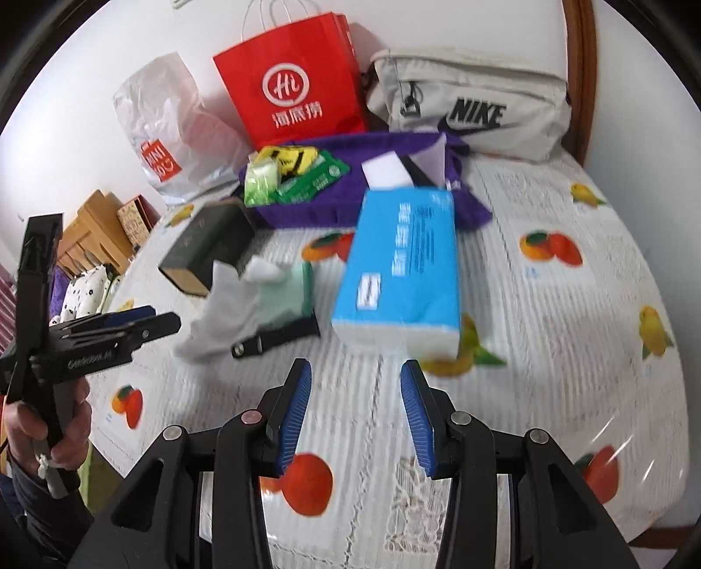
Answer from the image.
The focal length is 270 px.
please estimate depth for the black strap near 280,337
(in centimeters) ~24.8 centimeters
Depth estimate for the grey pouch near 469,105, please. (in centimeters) ~30.7 centimeters
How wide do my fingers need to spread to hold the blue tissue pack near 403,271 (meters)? ~0.085 meters
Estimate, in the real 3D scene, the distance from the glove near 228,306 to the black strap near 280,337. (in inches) ~2.7 inches
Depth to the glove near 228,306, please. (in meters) ~0.259 meters
